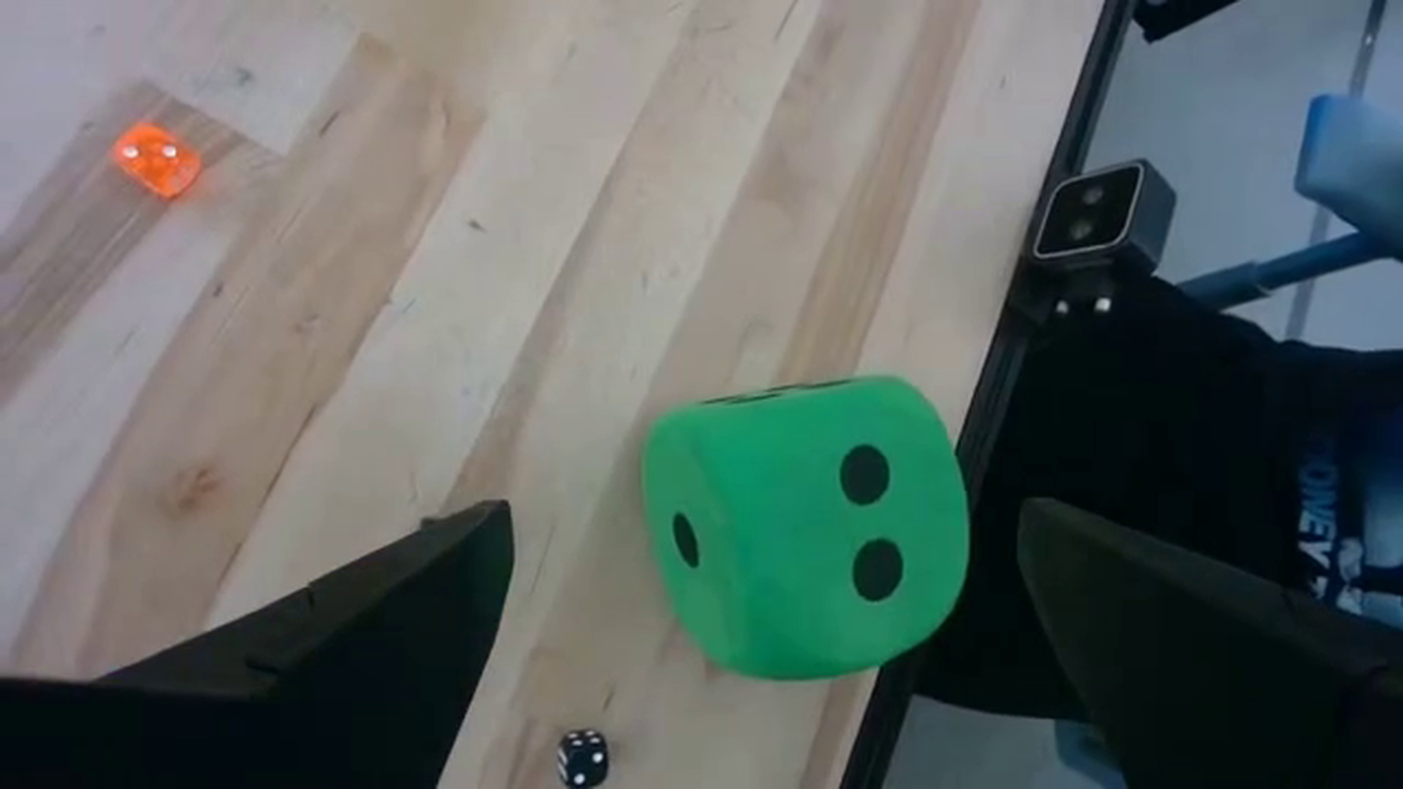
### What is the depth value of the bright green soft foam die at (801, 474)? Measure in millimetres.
192

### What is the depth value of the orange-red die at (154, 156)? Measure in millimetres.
193

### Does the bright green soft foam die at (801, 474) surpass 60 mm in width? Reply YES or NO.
YES.

